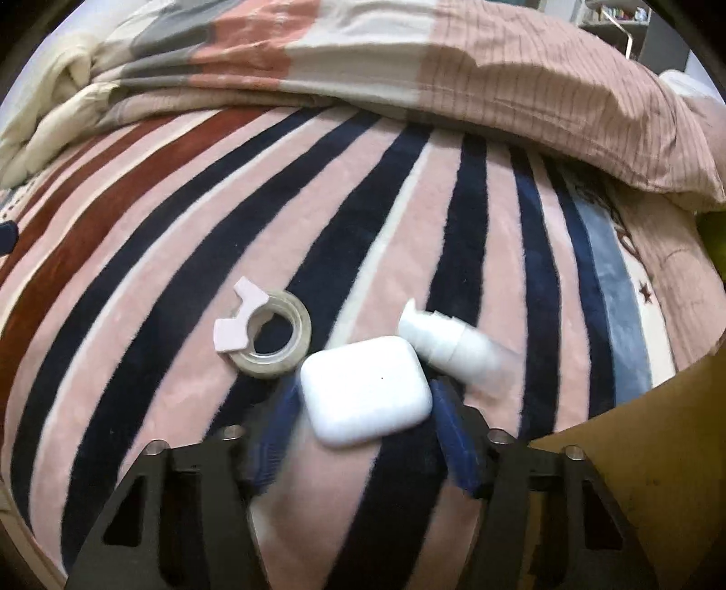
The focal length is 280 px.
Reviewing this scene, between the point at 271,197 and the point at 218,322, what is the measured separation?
10.9 cm

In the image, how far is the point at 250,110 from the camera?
0.275 m

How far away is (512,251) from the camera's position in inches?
7.23

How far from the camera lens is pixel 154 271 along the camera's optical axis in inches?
5.38

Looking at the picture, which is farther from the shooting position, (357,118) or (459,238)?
(357,118)

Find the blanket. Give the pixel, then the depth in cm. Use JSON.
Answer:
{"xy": [136, 282], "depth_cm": 13.0}

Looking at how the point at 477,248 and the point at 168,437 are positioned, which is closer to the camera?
the point at 168,437

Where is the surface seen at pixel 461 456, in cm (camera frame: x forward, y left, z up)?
(7.6, -3.2, -4.7)

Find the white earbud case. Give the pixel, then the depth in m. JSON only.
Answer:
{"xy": [365, 390], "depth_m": 0.107}

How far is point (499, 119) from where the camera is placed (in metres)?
0.229

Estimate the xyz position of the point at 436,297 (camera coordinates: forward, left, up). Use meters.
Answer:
(0.152, -0.041, 0.007)

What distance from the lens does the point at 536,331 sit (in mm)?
149

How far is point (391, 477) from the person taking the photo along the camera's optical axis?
10.1 cm

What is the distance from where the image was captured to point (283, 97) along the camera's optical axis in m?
0.273

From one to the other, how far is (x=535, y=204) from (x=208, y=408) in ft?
1.043

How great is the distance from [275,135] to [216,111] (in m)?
0.143

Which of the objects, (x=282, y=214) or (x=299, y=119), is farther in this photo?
(x=299, y=119)

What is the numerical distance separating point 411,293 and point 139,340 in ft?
0.500

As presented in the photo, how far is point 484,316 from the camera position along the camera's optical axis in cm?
14.9
